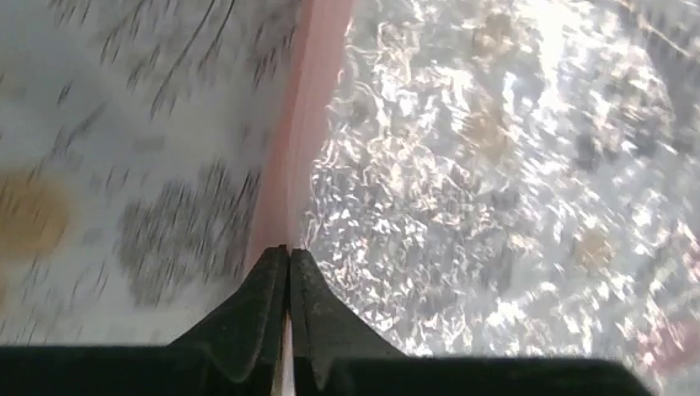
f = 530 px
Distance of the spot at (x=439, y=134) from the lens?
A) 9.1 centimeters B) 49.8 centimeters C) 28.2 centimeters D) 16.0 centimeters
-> D
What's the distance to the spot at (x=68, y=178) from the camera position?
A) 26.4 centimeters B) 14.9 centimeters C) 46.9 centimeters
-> B
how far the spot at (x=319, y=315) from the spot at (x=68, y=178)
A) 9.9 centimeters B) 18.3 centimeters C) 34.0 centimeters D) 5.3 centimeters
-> A
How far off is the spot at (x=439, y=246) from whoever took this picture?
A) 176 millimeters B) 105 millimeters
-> A
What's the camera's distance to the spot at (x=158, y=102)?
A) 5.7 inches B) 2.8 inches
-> A
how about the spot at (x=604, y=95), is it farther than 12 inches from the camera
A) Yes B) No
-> B
